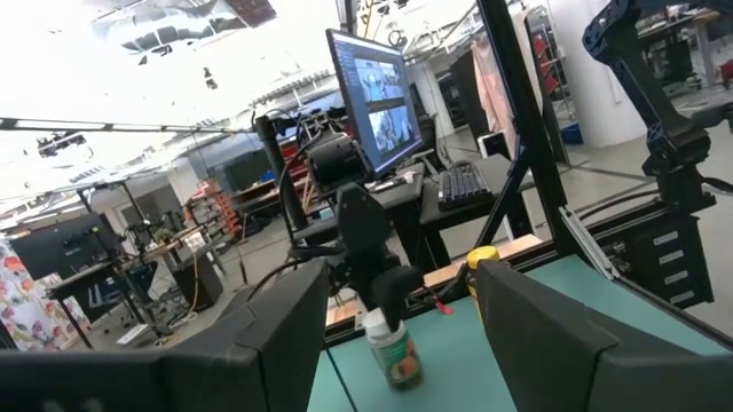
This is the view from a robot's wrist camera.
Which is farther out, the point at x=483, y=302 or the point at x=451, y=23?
the point at x=451, y=23
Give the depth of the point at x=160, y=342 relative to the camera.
368 cm
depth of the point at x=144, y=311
387 cm
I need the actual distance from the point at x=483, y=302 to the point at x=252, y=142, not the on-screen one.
536 cm
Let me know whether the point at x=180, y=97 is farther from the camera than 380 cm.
yes
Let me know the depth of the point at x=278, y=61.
471 cm
